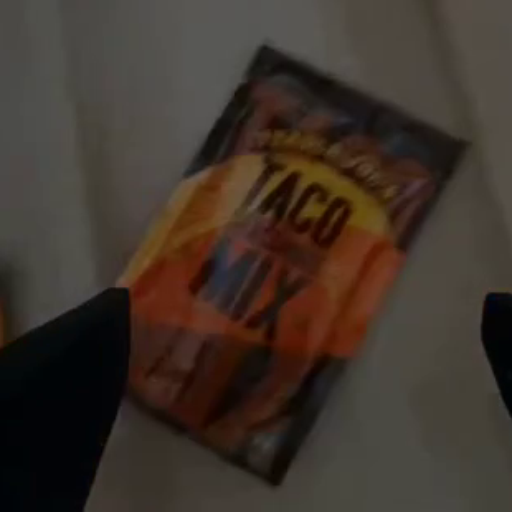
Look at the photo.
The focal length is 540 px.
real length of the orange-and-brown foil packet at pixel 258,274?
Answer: 0.125 meters.
